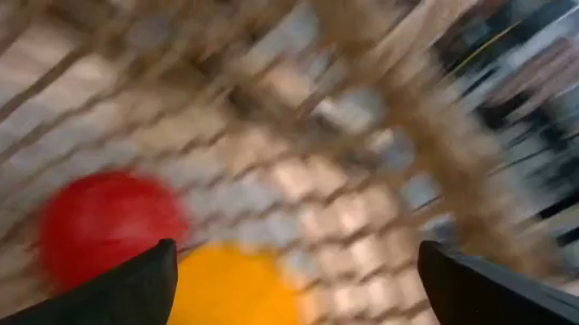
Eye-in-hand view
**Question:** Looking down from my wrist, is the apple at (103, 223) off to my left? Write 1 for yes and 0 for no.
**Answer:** 1

